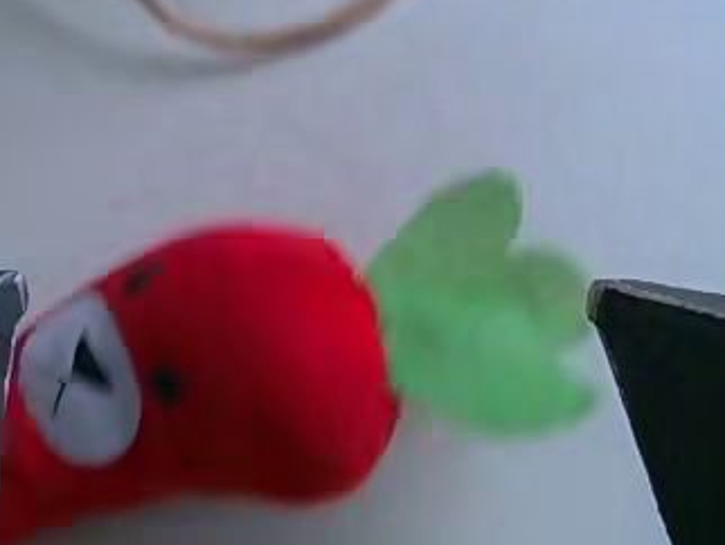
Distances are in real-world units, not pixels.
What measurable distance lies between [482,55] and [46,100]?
8.7 centimetres

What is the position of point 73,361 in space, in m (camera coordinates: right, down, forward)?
(-0.044, 0.014, 0.131)

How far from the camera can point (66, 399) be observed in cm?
13.1

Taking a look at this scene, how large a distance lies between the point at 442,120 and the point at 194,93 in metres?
0.049

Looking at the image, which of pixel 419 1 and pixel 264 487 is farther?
pixel 419 1

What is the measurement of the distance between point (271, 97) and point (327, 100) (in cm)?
1.1

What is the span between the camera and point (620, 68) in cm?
17.4

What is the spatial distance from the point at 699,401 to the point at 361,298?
2.20 inches

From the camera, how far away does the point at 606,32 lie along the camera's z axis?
176 millimetres

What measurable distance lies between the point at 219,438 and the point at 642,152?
0.095m

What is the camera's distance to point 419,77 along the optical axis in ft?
0.568

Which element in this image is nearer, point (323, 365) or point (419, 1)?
point (323, 365)

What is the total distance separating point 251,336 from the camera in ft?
0.416

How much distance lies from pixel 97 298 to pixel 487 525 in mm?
69

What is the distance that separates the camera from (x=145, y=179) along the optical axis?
0.168 metres

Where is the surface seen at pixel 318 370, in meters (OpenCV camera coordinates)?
(-0.006, 0.014, 0.126)

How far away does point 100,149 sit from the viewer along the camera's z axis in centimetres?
17.0

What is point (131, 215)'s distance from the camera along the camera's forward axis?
0.167m

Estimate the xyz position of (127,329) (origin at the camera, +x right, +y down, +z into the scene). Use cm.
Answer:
(-3.5, 0.9, 13.1)

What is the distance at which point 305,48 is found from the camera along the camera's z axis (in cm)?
17.5
